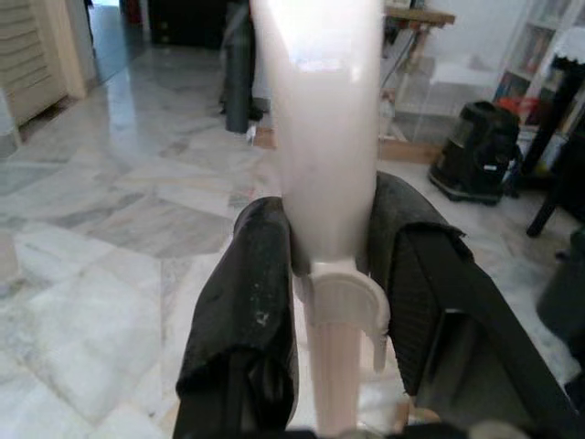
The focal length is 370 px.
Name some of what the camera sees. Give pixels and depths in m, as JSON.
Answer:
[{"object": "upright cream dustpan handle", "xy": [331, 174], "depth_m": 0.073}]

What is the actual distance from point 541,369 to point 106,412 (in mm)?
947

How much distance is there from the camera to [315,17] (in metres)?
0.062

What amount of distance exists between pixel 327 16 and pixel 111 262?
4.126ft

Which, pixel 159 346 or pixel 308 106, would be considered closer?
pixel 308 106

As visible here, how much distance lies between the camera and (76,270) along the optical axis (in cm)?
111.9

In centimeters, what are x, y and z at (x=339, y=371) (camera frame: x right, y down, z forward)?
(1.3, 4.5, 10.7)

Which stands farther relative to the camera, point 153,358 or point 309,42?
point 153,358

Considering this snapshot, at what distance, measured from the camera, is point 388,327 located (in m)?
0.072

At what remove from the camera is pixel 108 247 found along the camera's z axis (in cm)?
121.5

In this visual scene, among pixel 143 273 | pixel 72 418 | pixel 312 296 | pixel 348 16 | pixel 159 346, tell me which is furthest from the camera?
pixel 143 273

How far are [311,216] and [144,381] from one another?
37.23 inches

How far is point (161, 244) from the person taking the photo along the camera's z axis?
49.42 inches

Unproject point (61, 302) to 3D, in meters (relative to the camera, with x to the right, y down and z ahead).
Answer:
(-0.641, 0.239, 1.019)

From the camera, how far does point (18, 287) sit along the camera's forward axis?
1.048 m

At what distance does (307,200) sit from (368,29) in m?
0.033

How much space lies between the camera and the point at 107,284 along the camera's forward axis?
3.553 ft

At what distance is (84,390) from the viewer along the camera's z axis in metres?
0.835
